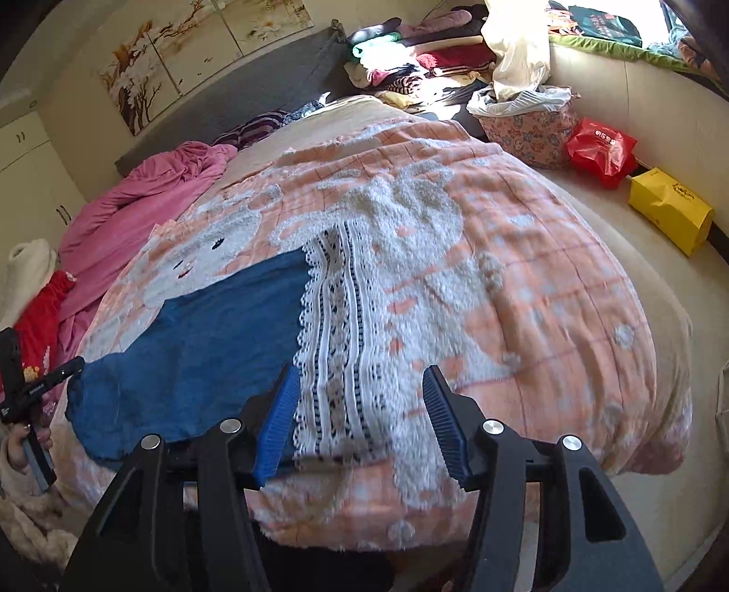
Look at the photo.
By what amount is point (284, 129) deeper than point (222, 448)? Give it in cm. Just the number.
131.0
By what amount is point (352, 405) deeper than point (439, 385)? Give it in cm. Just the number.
6.3
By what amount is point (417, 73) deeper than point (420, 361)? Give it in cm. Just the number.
101.0
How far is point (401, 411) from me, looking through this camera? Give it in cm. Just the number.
15.7
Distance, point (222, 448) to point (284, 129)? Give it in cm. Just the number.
169.8
